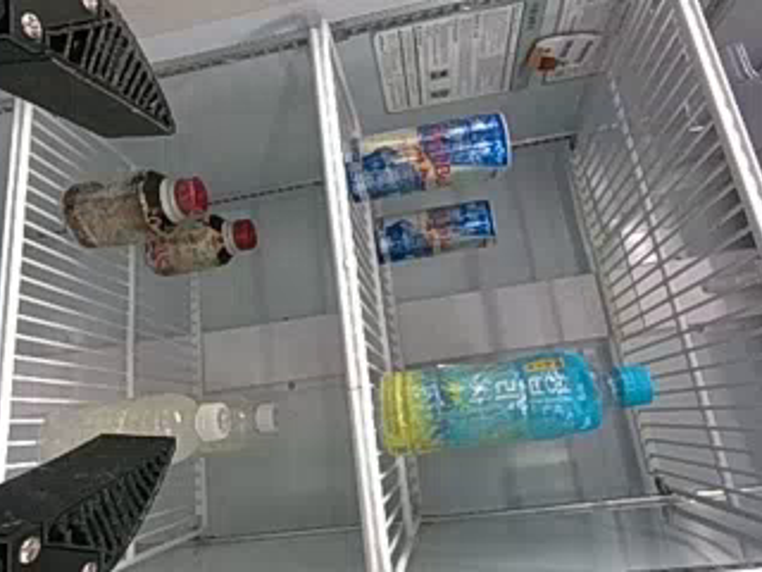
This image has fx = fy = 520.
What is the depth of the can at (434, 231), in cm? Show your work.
Actual size ≈ 4.6 cm
Edges: (431, 211), (439, 253)
Size in the image = √((439 - 431)² + (253 - 211)²) = 43 px
Distance from the camera = focal length · actual size / size in the image = 520 · 4.6 / 43 = 55.6 cm
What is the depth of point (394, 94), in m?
0.574
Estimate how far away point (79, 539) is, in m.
0.125
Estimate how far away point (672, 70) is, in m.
0.422
